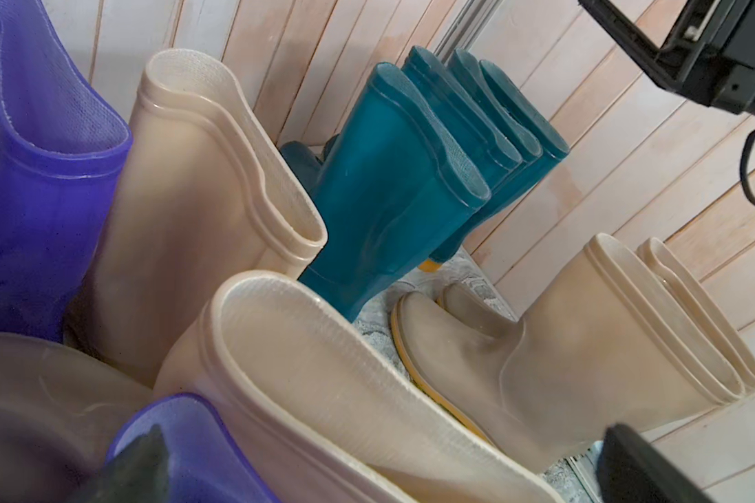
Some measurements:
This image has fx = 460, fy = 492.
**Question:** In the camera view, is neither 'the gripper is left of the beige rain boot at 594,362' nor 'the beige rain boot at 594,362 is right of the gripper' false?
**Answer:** Yes

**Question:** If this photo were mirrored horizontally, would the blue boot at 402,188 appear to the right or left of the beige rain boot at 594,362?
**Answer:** Right

